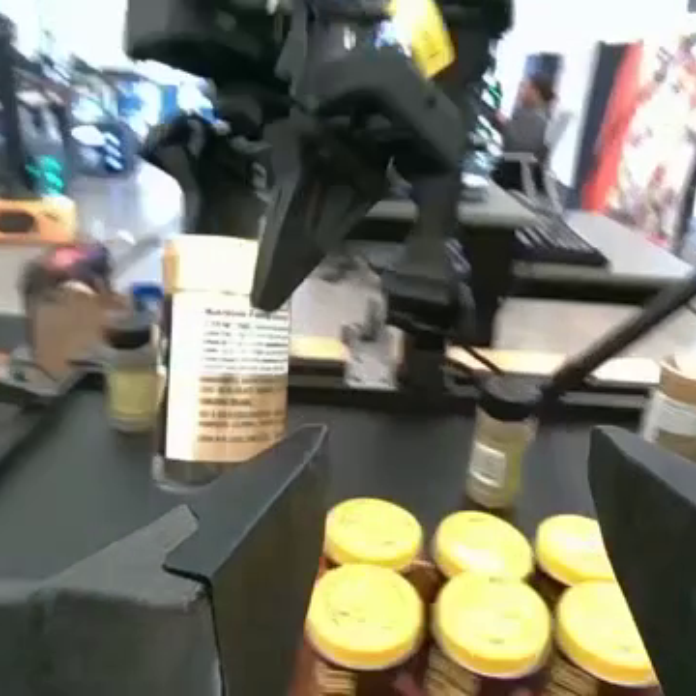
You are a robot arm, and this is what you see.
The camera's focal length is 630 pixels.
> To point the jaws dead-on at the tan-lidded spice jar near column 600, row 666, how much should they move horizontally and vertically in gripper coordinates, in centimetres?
The gripper should go 7.4cm right and 16.0cm down.
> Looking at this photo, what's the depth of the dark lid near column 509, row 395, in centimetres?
Its depth is about 50.0cm.
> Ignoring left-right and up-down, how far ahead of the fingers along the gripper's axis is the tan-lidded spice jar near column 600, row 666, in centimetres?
10.8cm.
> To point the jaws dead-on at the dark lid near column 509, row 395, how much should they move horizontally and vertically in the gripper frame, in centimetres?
Shift 7.4cm right and 14.6cm down.
